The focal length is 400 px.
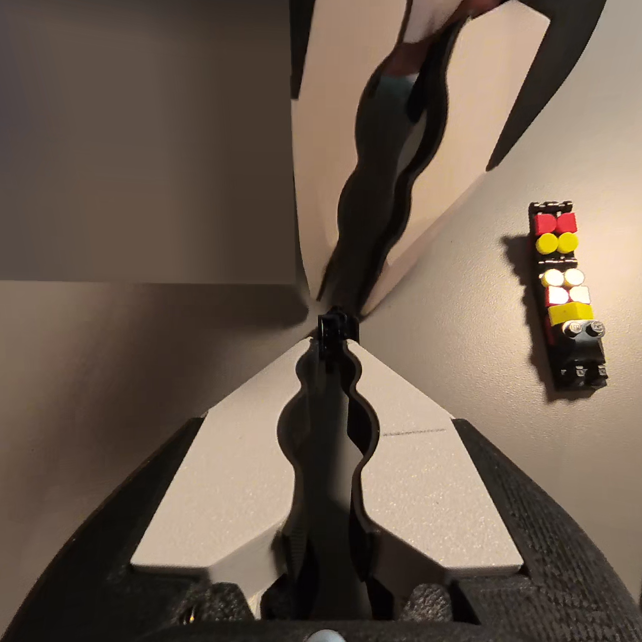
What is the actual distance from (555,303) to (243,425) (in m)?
0.130

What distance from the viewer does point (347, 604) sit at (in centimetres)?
11.8

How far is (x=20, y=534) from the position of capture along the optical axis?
13.1 centimetres

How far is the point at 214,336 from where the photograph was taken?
164mm

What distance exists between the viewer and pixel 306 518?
5.14 inches

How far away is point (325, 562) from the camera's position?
12.4 cm

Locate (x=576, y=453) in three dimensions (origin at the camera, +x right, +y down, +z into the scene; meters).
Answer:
(0.094, 0.049, 0.138)

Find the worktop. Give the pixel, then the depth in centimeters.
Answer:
(10, 419), 15.0 centimeters

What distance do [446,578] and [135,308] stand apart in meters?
0.156

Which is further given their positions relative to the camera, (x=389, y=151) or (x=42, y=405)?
(x=389, y=151)

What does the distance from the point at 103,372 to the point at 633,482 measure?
203mm

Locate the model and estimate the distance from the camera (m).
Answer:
[567, 296], 0.156 m

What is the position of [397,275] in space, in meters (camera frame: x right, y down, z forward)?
(0.030, -0.016, 0.156)

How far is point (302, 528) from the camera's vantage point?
12.8 cm

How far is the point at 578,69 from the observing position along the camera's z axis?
0.224m

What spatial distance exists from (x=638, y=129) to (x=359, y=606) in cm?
24.9

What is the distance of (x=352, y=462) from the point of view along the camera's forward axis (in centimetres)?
13.9
